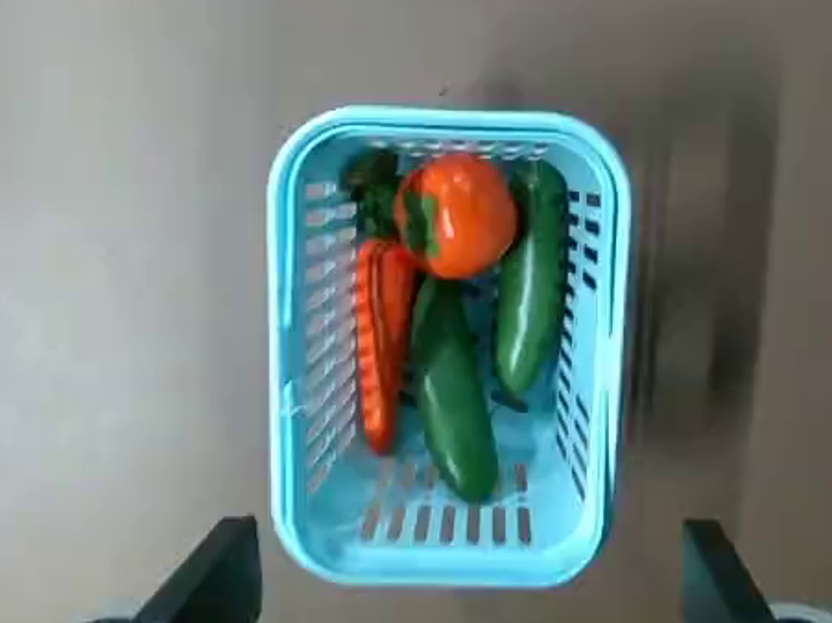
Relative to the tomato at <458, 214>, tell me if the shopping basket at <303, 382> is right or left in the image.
Left
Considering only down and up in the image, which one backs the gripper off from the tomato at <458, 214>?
Down
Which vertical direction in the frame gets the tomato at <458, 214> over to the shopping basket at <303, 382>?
Down
